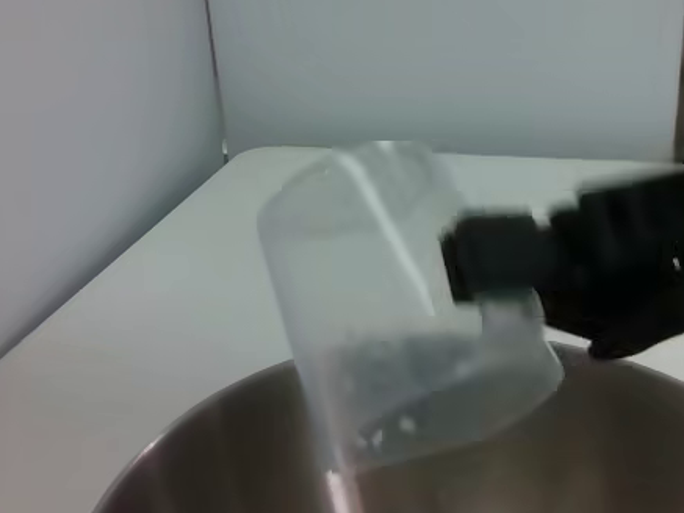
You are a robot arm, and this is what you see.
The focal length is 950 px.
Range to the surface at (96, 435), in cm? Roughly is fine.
48
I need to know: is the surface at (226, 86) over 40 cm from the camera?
yes
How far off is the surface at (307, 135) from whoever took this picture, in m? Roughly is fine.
0.85
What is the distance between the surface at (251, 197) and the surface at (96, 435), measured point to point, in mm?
295
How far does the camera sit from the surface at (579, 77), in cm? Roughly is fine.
75
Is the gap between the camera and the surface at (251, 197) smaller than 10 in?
no
